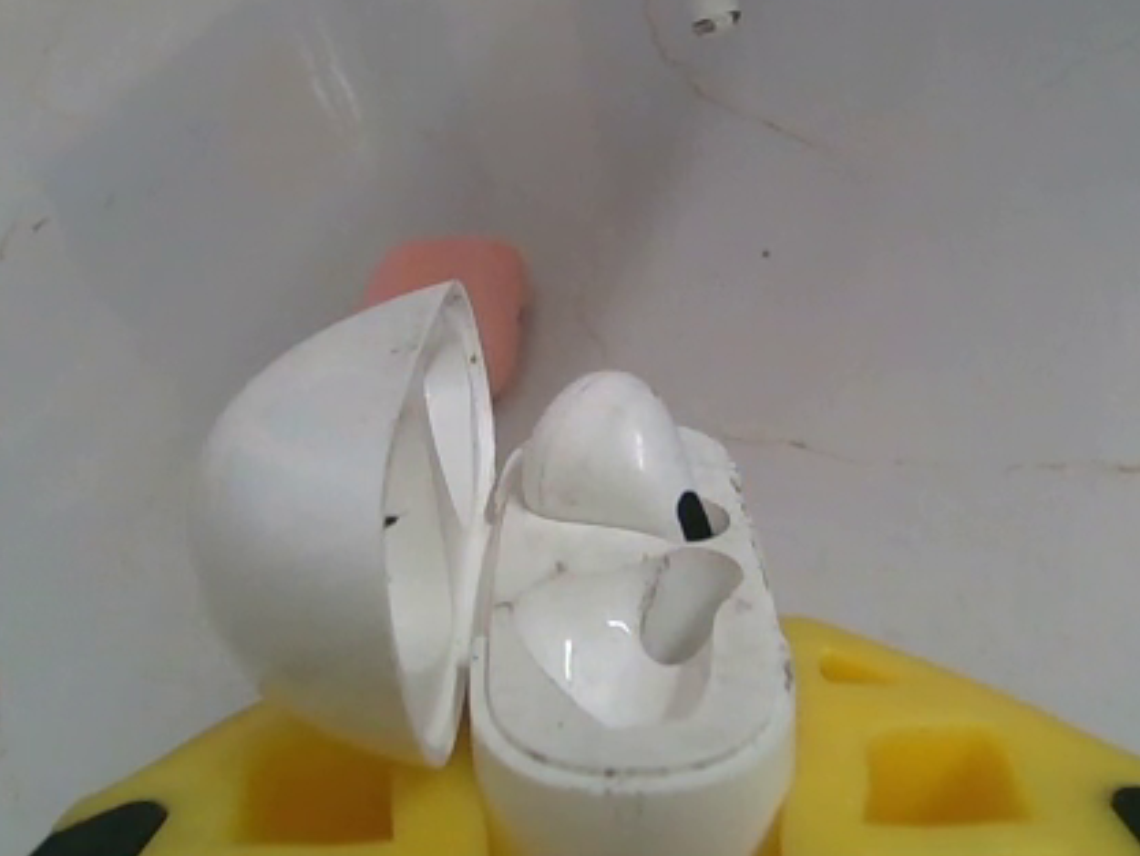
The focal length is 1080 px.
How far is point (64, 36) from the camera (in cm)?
50.2
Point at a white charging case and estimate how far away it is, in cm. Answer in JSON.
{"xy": [635, 778], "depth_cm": 5.8}
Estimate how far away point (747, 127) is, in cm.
36.3
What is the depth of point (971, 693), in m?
0.07
